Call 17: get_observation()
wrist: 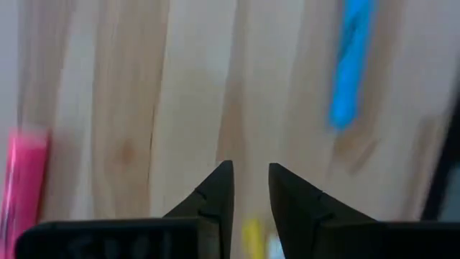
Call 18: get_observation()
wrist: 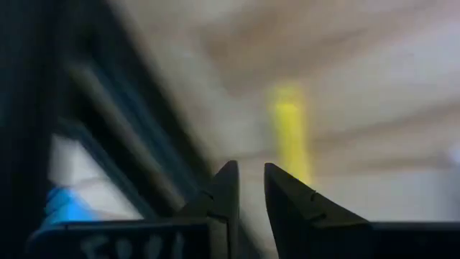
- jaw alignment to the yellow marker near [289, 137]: Right: 19 millimeters, up: 12 millimeters
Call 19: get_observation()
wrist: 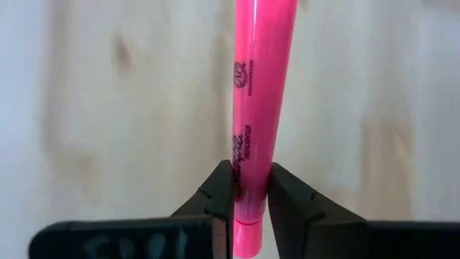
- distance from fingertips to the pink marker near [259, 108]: 44 millimeters
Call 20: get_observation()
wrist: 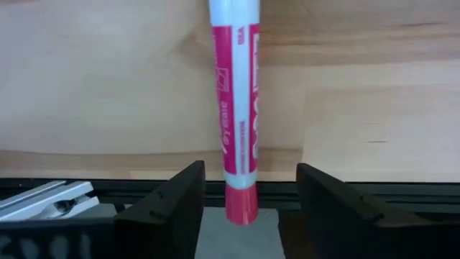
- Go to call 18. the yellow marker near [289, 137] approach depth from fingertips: 14 millimeters
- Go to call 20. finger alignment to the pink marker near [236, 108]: Left: 8 millimeters, up: 33 millimeters
